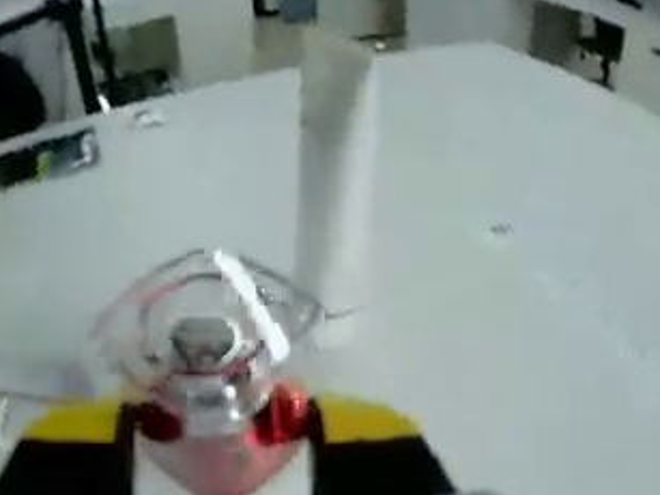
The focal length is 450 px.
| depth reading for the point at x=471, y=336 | 0.292 m |
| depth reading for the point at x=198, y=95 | 0.616 m |
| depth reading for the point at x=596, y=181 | 0.454 m |
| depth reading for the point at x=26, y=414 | 0.190 m |
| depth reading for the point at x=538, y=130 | 0.554 m |
